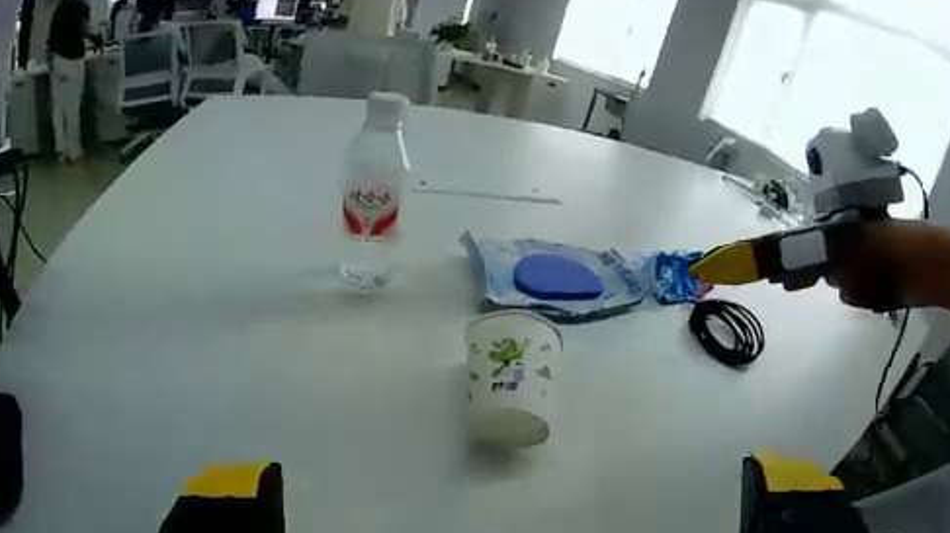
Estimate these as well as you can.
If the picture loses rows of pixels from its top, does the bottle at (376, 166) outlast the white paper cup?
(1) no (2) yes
(1)
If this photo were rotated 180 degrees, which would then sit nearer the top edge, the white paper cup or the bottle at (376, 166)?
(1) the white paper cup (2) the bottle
(1)
